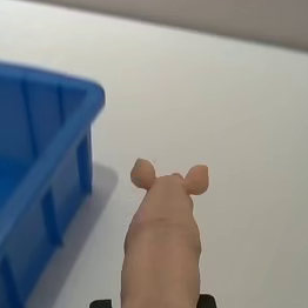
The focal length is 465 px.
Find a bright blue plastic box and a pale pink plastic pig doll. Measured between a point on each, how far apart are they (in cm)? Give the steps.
Bright blue plastic box: pixel (47, 90), depth ≈ 27.8 cm
Pale pink plastic pig doll: pixel (162, 247), depth ≈ 16.7 cm
Offset in the image plane ≈ 10.3 cm
Depth offset = 27.8 - 16.7 = 11.1 cm
Straight-line distance = √(offset in the image plane² + depth offset²) = √(10.3² + 11.1²) = 15.1 cm
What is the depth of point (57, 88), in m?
0.27
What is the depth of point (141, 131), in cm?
35.7
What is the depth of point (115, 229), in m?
0.28
